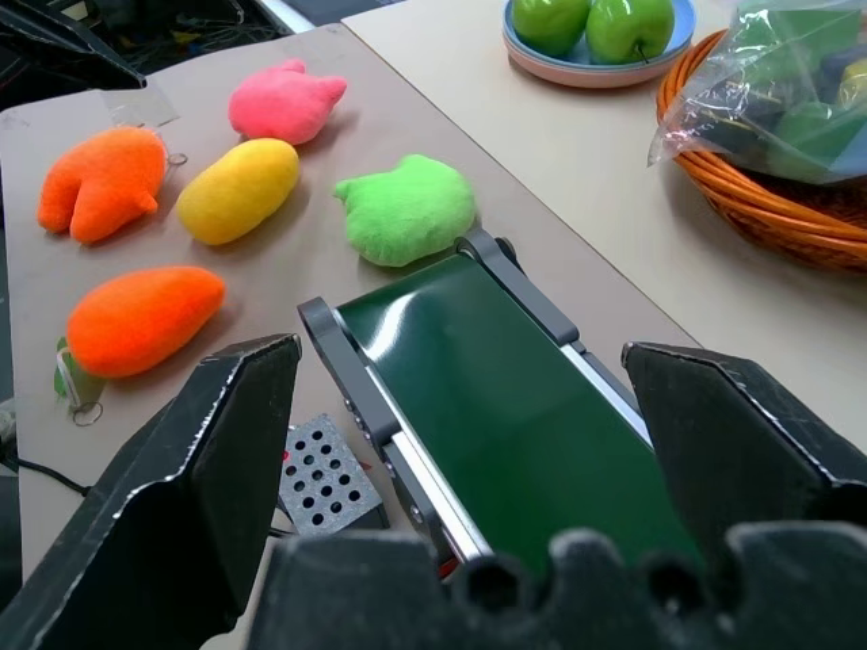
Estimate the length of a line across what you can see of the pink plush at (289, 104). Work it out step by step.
True size ≈ 8.1 cm
Edges: (240, 85), (327, 120)
Size in pixels = √((327 - 240)² + (120 - 85)²) = 94 px
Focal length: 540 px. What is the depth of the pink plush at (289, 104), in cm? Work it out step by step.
Depth = focal length · true size / size in pixels = 540 · 8.1 / 94 = 46.5 cm
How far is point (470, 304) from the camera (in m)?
0.28
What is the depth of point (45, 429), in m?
0.31
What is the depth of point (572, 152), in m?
0.46
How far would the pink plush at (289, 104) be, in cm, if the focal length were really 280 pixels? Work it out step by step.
Depth = focal length · true size / size in pixels = 280 · 8.1 / 94 = 24.1 cm
